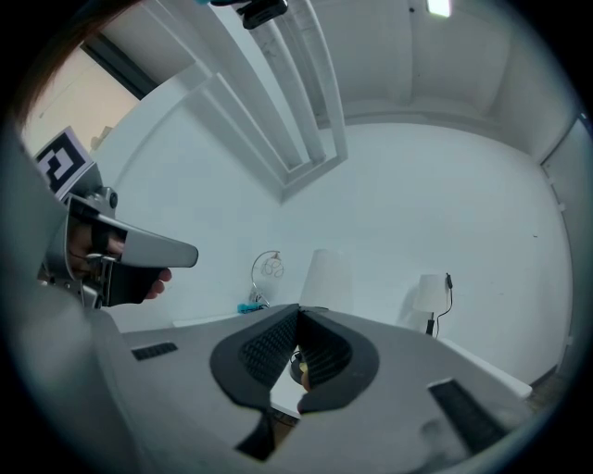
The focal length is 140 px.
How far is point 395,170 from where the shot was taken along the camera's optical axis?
0.866 meters

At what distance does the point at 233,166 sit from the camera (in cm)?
67.7

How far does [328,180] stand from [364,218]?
415 mm

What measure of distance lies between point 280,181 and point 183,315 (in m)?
1.117

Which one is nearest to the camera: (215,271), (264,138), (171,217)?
(171,217)

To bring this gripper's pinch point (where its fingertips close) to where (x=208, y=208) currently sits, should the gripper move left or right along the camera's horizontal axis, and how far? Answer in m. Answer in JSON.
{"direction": "left", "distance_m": 0.398}

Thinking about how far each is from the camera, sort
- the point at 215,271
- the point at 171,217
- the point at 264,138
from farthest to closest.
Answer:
the point at 264,138
the point at 215,271
the point at 171,217

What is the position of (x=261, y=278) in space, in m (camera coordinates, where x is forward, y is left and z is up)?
(0.975, 0.255, -0.307)

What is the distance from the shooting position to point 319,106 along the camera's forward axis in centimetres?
148.9

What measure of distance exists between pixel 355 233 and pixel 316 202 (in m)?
0.364

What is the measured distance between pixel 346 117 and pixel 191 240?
180.1cm

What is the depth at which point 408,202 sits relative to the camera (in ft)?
2.552

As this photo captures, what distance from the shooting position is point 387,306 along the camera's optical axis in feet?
2.176

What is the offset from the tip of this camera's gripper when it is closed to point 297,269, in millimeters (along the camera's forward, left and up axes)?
(798, -13, -171)

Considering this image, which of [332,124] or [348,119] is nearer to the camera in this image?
[332,124]

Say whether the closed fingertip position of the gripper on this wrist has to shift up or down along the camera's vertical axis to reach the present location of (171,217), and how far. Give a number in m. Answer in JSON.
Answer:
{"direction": "up", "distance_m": 0.124}

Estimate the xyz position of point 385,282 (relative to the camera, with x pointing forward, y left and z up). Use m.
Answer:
(0.704, -0.510, -0.270)

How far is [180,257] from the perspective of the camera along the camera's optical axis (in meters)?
0.125

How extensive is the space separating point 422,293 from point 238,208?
1121mm

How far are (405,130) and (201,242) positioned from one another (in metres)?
1.814

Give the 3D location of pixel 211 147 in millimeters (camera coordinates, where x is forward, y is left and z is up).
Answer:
(538, 404, 419)

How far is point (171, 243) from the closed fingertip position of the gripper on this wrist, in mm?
130

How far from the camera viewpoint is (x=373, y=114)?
3.865 feet

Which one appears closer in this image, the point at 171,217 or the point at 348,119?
the point at 171,217

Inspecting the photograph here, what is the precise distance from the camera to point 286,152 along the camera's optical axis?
1.123m

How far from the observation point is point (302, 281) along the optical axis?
0.869m

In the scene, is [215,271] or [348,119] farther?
[348,119]
